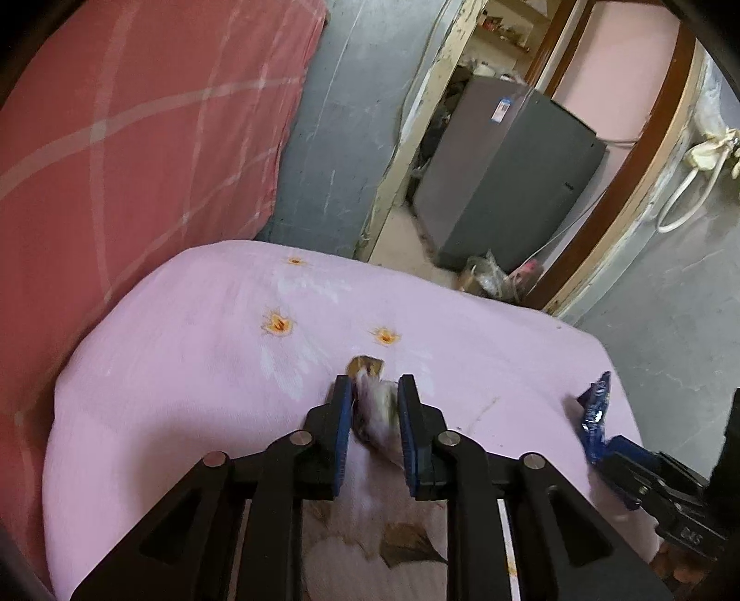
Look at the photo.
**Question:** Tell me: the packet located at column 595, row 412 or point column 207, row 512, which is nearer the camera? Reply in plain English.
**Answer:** The packet located at column 595, row 412 and point column 207, row 512 differ in depth, and the closer of them is point column 207, row 512.

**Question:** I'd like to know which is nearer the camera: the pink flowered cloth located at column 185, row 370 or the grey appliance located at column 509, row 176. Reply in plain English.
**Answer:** When the pink flowered cloth located at column 185, row 370 and the grey appliance located at column 509, row 176 are compared by distance to the camera, the closer is the pink flowered cloth.

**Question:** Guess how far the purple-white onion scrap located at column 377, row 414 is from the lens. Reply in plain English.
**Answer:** The range from the camera to the purple-white onion scrap located at column 377, row 414 is 113 millimetres.

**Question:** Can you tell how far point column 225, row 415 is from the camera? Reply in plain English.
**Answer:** Point column 225, row 415 appears at a camera distance of 100 millimetres.

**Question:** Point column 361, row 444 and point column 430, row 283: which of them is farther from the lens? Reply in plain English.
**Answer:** Comparing point column 361, row 444 with point column 430, row 283, the object at greater depth is point column 430, row 283.

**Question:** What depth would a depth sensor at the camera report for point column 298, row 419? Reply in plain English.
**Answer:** Looking through the camera, point column 298, row 419 is about 111 millimetres away.

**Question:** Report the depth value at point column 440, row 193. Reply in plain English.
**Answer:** Point column 440, row 193 sits 1149 millimetres from the camera.

